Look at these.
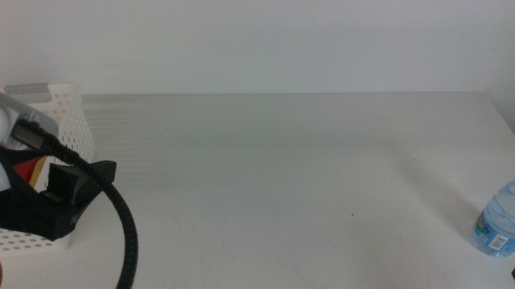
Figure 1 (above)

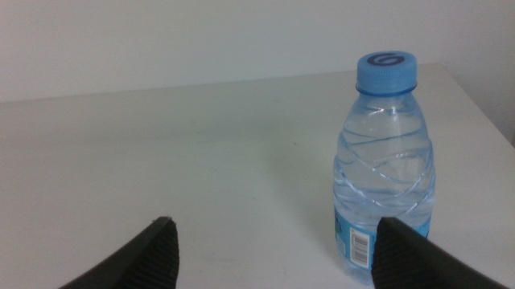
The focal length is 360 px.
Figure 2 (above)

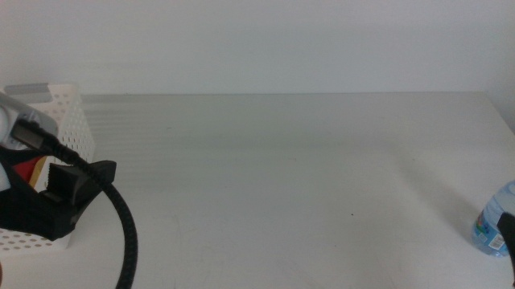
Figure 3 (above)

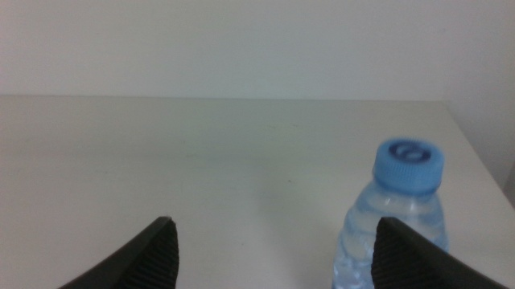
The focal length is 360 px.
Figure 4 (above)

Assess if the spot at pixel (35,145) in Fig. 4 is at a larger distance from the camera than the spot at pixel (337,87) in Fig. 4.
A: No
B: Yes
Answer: A: No
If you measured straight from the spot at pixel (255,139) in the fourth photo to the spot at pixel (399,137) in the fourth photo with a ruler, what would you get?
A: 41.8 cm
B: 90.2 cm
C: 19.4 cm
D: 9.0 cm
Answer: C: 19.4 cm
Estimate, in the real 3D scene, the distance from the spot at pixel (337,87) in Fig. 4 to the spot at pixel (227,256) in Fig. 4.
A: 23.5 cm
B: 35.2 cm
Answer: B: 35.2 cm
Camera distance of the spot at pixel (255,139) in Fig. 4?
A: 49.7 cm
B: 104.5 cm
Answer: A: 49.7 cm
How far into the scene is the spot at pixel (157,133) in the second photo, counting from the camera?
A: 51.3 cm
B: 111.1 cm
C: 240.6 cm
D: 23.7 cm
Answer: A: 51.3 cm
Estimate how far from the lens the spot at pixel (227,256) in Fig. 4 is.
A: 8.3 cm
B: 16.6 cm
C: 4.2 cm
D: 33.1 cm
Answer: D: 33.1 cm
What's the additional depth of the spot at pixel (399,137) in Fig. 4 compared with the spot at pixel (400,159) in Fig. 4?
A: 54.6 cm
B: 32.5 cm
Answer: B: 32.5 cm
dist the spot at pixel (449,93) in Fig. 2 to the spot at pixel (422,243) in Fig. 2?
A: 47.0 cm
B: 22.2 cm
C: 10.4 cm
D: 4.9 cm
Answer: A: 47.0 cm
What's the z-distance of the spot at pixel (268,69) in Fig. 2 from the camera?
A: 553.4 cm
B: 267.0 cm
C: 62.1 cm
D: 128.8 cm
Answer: C: 62.1 cm
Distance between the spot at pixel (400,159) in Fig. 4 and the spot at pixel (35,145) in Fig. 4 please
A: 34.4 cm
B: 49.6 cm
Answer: B: 49.6 cm
